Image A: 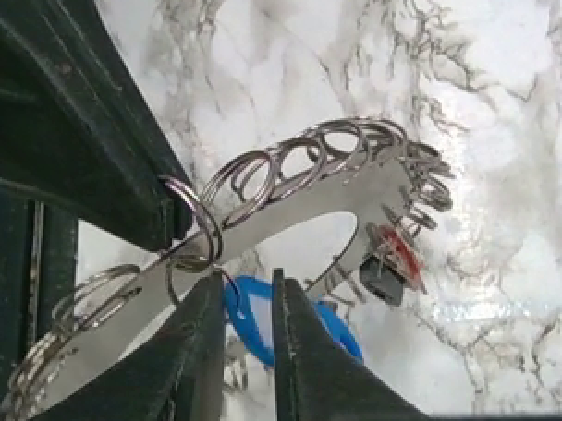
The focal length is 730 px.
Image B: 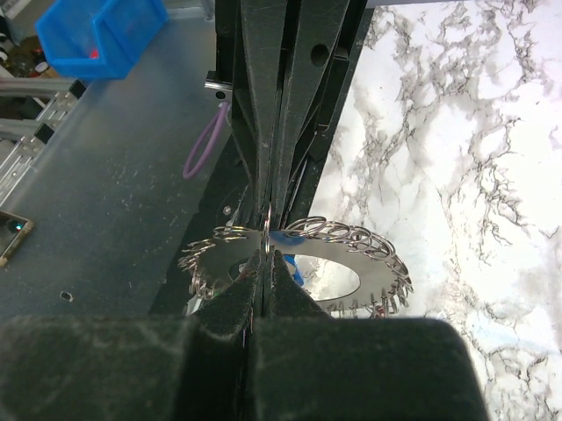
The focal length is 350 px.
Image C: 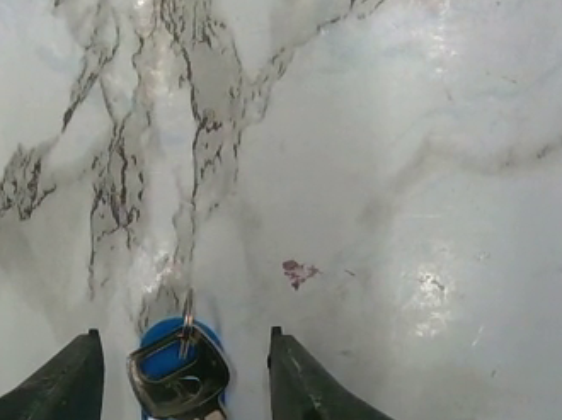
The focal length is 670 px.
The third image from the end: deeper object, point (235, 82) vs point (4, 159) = point (235, 82)
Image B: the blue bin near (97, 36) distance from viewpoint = 59.9 cm
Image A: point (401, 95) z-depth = 39.7 cm
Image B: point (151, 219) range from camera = 48.3 cm
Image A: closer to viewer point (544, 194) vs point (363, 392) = point (363, 392)
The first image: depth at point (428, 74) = 39.8 cm
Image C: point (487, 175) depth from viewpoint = 16.1 cm
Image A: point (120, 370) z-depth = 9.6 cm
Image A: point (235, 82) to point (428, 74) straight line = 10.8 cm
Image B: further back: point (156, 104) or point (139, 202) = point (156, 104)
